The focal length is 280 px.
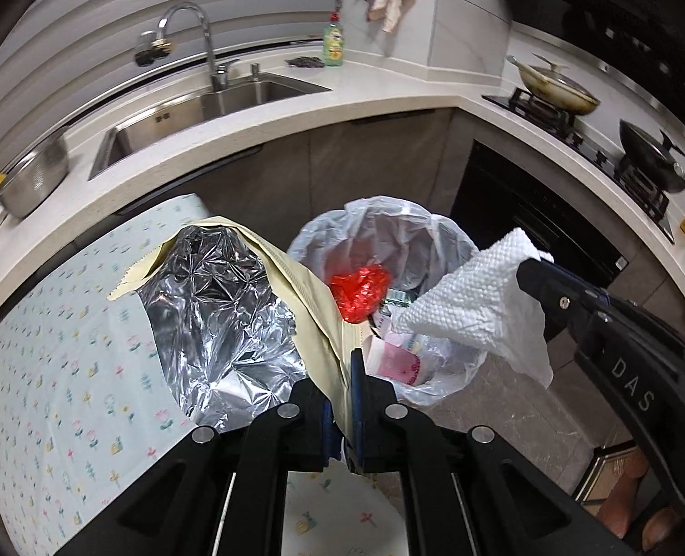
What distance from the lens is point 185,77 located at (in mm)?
640

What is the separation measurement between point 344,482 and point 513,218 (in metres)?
0.856

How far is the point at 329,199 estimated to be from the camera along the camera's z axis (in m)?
0.686

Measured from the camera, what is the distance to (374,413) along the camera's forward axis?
0.253 feet

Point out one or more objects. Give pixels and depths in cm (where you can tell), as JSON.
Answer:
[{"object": "foil-lined bag", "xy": [219, 307]}, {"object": "red crumpled wrapper", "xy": [359, 291], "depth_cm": 39.2}, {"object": "white paper towel", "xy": [478, 302], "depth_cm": 16.3}, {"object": "flowery cloth", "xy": [60, 352]}]

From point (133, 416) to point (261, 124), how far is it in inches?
18.50

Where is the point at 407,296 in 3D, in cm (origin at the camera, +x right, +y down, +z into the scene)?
(11.1, 3.2, 47.1)

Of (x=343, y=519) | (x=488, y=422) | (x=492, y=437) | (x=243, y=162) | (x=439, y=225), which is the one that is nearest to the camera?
(x=492, y=437)

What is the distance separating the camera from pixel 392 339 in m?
0.368

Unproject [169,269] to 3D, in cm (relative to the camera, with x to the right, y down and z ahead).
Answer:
(-9.3, -0.5, 13.1)

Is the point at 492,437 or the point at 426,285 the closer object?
the point at 492,437

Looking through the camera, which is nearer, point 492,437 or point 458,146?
point 492,437

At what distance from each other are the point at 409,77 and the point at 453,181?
39.1cm

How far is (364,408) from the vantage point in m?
0.079

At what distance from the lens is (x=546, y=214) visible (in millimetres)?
635

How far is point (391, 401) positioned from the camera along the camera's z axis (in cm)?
8.3

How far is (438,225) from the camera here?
351mm

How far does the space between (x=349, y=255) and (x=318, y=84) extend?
1.705 feet
